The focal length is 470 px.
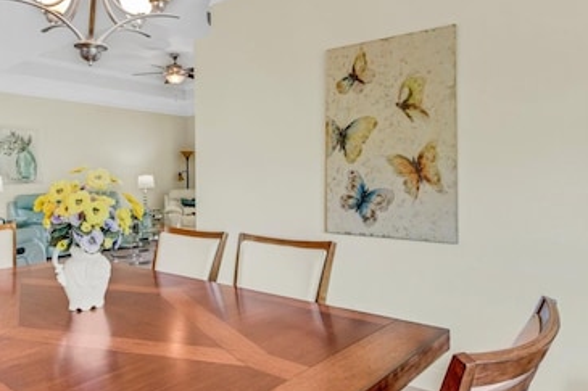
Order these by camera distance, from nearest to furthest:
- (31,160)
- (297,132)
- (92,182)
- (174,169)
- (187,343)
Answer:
1. (187,343)
2. (92,182)
3. (297,132)
4. (31,160)
5. (174,169)

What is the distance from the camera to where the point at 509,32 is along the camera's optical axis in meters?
2.55

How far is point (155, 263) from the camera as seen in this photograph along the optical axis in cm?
248

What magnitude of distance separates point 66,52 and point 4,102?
1472mm

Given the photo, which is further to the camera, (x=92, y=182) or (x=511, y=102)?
(x=511, y=102)

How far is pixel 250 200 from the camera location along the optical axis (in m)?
3.49

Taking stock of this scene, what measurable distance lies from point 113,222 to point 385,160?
172 cm

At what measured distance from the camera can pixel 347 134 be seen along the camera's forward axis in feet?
9.90

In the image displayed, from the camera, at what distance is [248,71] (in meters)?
3.46

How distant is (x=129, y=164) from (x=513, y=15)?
24.2 ft

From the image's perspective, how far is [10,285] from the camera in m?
1.93

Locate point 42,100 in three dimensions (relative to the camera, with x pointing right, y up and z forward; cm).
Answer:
(-405, 153, 710)

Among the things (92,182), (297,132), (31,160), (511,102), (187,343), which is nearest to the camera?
(187,343)

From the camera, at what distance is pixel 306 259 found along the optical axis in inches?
82.8

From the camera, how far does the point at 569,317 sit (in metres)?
2.48

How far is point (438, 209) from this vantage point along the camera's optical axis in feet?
9.00

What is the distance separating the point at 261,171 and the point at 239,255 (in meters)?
1.26

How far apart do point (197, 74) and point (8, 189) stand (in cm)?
473

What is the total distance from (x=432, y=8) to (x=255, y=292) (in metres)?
1.87

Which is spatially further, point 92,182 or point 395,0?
point 395,0

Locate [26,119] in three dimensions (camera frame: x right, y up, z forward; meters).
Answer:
(-4.20, 1.19, 6.90)

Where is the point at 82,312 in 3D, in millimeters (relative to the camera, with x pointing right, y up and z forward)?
(-755, -419, 1620)

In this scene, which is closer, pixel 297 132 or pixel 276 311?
pixel 276 311
